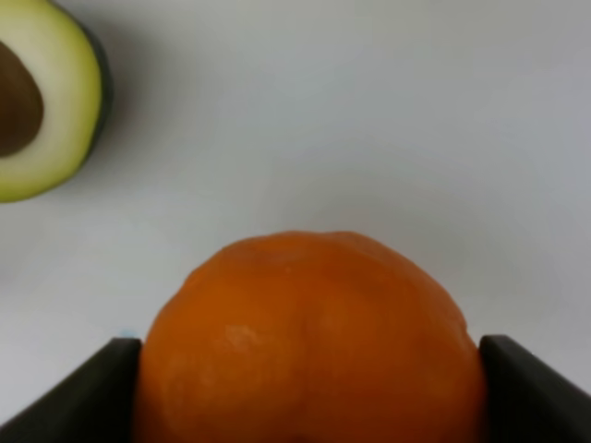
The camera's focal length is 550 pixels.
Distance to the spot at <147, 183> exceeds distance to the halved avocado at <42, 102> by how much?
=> 0.056 m
